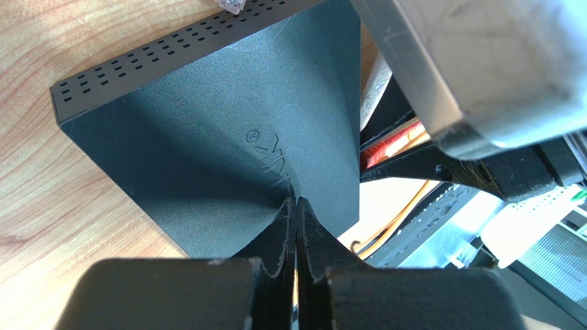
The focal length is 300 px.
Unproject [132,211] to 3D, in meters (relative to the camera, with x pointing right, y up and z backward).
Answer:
(-0.072, -0.019, -0.129)

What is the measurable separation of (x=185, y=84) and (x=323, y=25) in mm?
51

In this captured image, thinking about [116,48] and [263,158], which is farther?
[263,158]

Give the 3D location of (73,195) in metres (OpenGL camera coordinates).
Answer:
(-0.084, -0.010, -0.110)

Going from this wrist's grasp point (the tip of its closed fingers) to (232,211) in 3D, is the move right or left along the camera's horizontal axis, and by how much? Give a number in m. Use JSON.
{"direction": "left", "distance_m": 0.028}

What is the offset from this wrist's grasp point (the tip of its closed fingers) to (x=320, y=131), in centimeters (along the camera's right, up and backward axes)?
(1.1, 3.5, 1.6)

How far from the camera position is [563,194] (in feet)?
2.436

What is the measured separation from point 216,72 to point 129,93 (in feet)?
0.082

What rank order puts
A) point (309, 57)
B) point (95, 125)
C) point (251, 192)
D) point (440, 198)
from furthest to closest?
point (440, 198) > point (251, 192) > point (309, 57) > point (95, 125)

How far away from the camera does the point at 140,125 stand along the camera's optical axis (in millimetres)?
86

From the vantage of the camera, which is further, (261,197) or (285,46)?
(261,197)

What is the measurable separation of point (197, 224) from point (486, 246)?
913 mm

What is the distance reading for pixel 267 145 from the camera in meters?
0.119

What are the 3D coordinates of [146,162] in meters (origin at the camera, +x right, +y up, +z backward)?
(-0.048, 0.002, -0.094)

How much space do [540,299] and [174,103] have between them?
13.302 ft

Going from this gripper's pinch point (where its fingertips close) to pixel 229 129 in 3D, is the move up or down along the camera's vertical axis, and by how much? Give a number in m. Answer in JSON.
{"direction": "up", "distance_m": 0.033}

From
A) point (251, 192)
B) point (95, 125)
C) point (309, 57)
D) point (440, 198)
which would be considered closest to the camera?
point (95, 125)

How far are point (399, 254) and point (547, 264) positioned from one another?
3.886 meters

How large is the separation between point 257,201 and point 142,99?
0.069 meters

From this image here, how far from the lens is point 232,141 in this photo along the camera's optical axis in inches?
4.28

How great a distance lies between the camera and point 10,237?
10.5 cm

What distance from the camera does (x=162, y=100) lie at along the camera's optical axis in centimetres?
8.6

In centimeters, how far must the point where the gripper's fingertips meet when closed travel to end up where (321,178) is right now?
2.0

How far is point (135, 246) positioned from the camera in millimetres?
142

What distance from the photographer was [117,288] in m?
0.031

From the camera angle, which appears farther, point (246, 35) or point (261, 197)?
point (261, 197)

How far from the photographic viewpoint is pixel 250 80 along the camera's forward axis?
0.322 ft
